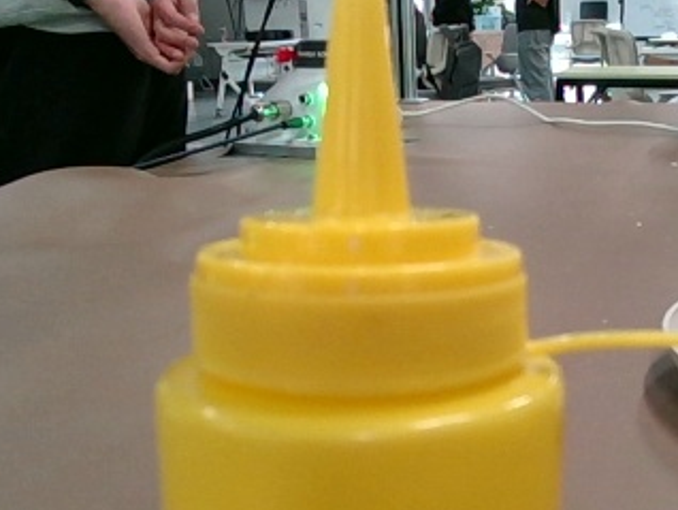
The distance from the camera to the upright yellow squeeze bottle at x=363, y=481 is 10.0 centimeters.
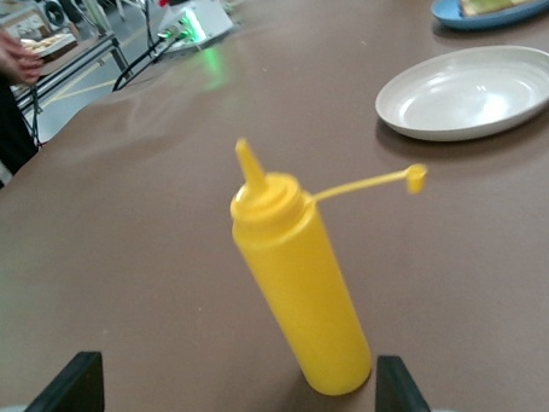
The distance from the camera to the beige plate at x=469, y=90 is 54.5 centimeters.
